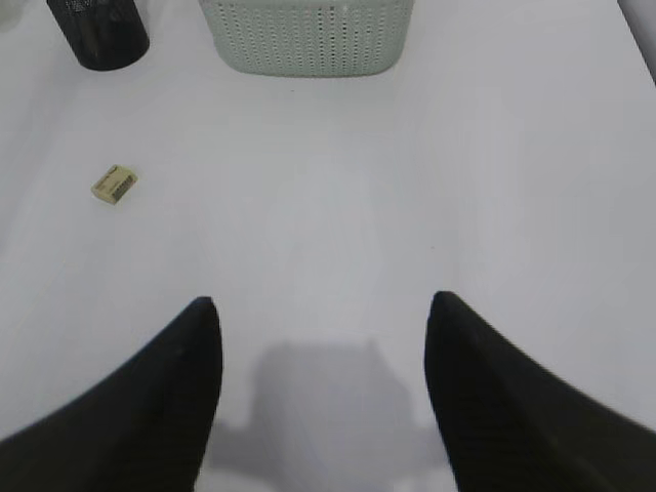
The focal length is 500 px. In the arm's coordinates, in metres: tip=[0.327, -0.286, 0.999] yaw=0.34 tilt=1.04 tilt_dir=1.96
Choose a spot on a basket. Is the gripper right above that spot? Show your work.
Basket: pixel (309, 35)
Spot straight below the gripper: (354, 482)
Error right in the image ≈ -0.023 m
Error up in the image ≈ 0.373 m
Image right, in the arm's axes = (cos(yaw), sin(yaw)) = (cos(0.34), sin(0.34)) = (0.943, 0.333)
Image up, in the arm's axes = (-sin(yaw), cos(yaw)) = (-0.333, 0.943)
Move = error right × image right + error up × image up = -0.023 × (0.943, 0.333) + 0.373 × (-0.333, 0.943) = (-0.146, 0.344) m
Goal = tip + move = (0.327, -0.286) + (-0.146, 0.344) = (0.181, 0.058) m
Length of the move = √((-0.146)² + 0.344²) = 0.374 m
Lined up (within 0.02 m)? 0.374 ≥ 0.02, so no
